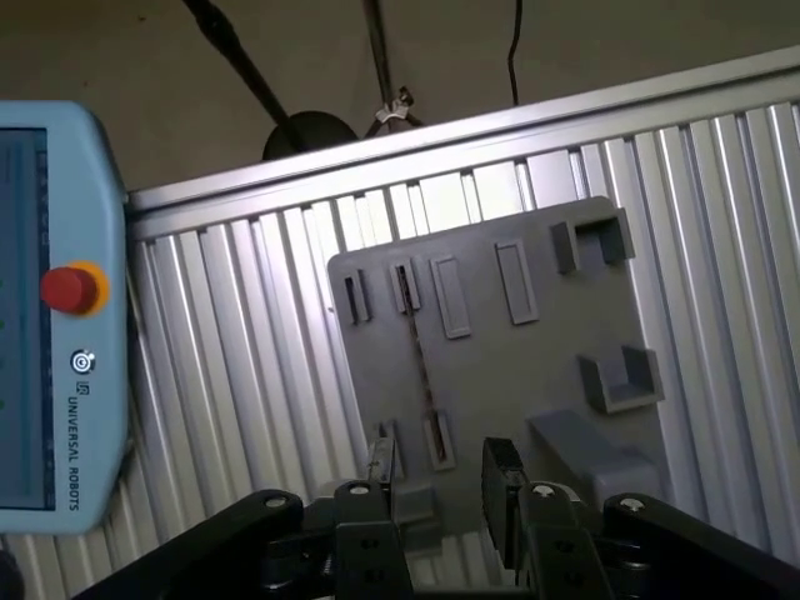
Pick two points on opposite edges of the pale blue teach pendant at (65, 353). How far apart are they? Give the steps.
True size: about 29.2 cm
Endpoints: (65, 101), (65, 534)
Size in the image = 534 - 101 = 433 px
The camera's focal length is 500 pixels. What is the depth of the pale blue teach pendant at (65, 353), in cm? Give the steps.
Depth = focal length * true size / size in the image = 500 * 29.2 / 433 = 33.7 cm
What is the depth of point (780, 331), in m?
0.349
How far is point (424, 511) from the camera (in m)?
0.329
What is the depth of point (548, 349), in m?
0.350
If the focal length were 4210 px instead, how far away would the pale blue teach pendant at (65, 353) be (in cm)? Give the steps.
Depth = focal length * true size / size in the image = 4210 * 29.2 / 433 = 283.9 cm
